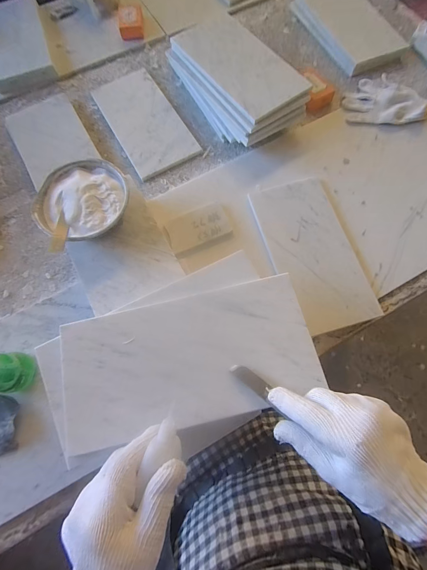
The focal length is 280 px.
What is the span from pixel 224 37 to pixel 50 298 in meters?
0.67

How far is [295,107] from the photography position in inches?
22.28

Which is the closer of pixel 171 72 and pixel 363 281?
pixel 363 281

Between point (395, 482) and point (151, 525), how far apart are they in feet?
0.67

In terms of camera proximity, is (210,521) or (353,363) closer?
(210,521)

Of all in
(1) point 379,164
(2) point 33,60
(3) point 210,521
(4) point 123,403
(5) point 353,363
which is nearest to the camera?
(4) point 123,403

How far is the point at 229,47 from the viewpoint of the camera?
60.2 centimetres

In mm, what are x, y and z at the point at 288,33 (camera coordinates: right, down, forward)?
(199, -663, 735)

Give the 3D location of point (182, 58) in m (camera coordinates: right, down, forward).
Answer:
(-0.067, -0.490, 0.604)

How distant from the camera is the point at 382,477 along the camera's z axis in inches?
8.96

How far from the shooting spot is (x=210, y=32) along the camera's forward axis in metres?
0.62

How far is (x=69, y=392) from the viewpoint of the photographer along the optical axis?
329 millimetres

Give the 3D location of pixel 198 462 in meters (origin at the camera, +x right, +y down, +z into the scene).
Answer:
(-0.024, 0.294, 0.461)

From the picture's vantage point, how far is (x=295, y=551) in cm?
30.7

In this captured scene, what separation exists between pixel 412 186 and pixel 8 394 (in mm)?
841

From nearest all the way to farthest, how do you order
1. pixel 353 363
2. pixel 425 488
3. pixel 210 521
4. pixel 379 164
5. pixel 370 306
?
pixel 425 488 → pixel 210 521 → pixel 370 306 → pixel 379 164 → pixel 353 363

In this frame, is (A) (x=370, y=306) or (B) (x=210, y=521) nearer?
(B) (x=210, y=521)

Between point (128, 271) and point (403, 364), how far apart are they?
52.69 inches

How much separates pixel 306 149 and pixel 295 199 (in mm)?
138

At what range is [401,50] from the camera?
0.68m

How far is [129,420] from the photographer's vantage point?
31.4 centimetres

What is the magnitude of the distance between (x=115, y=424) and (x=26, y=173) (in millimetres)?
563

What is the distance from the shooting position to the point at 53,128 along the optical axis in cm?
61.0
